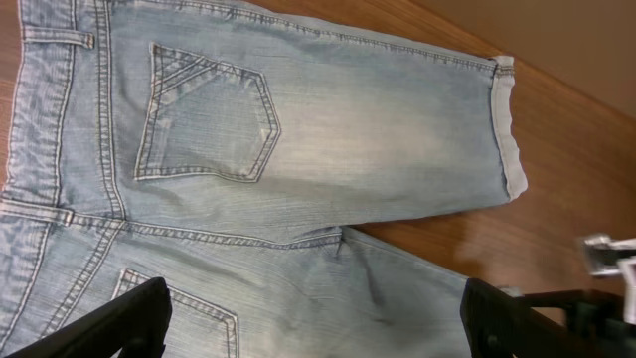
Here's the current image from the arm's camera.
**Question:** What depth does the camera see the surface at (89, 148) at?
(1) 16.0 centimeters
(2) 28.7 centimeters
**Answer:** (2)

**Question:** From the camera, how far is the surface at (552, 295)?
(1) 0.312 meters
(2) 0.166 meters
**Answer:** (1)

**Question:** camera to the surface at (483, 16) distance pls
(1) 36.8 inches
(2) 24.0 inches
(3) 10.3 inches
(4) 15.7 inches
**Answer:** (4)

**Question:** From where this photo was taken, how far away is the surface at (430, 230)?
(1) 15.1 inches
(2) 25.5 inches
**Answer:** (1)

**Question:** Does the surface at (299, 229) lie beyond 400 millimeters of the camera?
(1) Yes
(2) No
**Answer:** (2)

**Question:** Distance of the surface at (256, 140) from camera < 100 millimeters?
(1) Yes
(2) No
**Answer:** (2)

